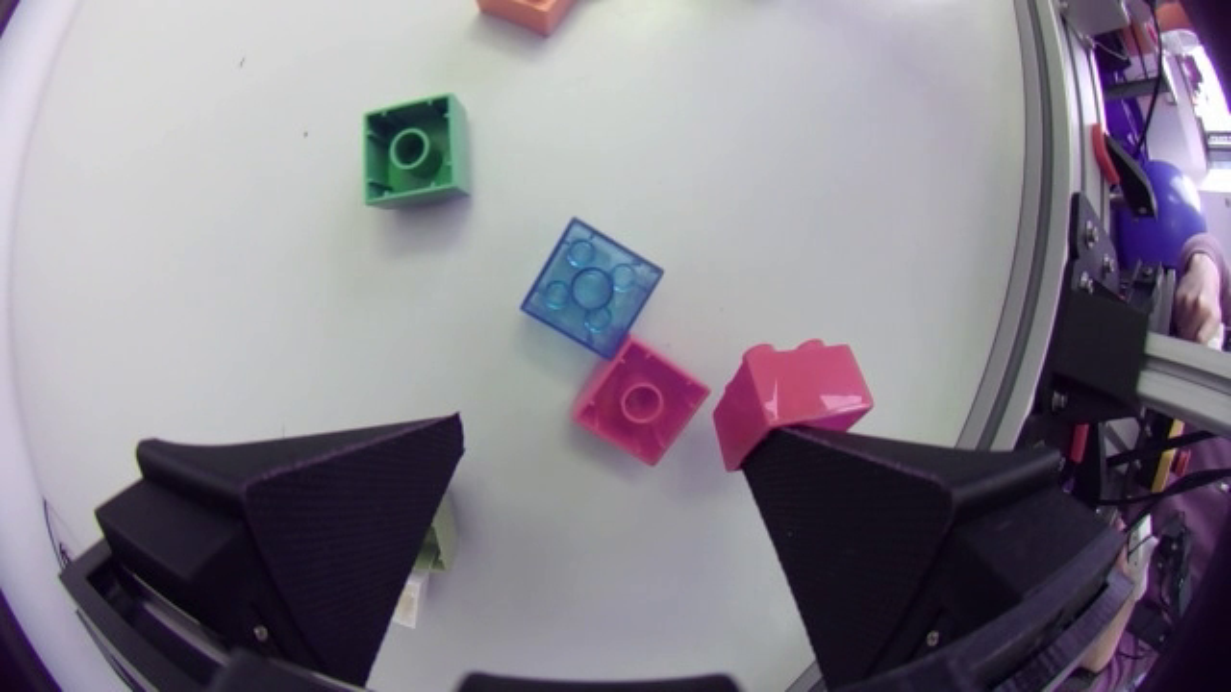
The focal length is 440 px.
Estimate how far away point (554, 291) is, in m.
0.126
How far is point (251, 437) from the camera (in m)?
0.150
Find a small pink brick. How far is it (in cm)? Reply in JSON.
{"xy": [797, 387], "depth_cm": 9.1}
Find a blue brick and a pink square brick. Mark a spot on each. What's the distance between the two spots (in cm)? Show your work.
Blue brick: at (597, 281), depth: about 12.7 cm
Pink square brick: at (639, 400), depth: about 13.3 cm
Offset across the image: about 3.9 cm
Depth offset = 13.3 - 12.7 = 0.6 cm
Distance = sqrt(offset across the image^2 + depth offset^2) = sqrt(3.9^2 + 0.6^2) = 3.9 cm
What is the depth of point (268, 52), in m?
0.129
